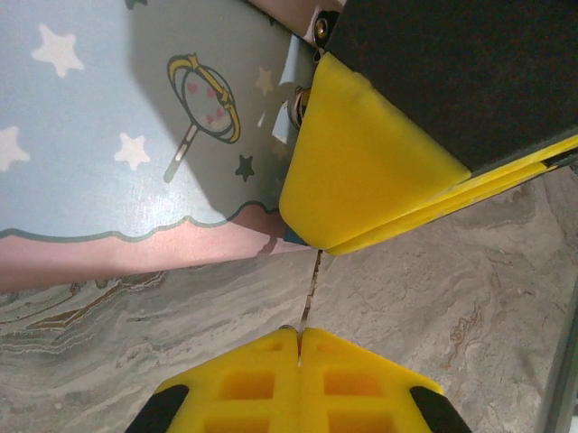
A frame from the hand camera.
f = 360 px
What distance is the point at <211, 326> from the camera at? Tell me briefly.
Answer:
Estimated at 0.202 m.
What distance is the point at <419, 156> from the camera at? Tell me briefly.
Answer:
Estimated at 0.063 m.
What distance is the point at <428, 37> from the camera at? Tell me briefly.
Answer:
Estimated at 0.064 m.
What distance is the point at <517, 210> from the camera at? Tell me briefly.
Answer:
Estimated at 0.405 m.
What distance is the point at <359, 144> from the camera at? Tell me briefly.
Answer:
Estimated at 0.069 m.
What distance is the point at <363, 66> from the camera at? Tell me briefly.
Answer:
Estimated at 0.069 m.
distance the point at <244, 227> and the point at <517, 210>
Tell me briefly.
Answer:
About 0.415 m, straight-line.
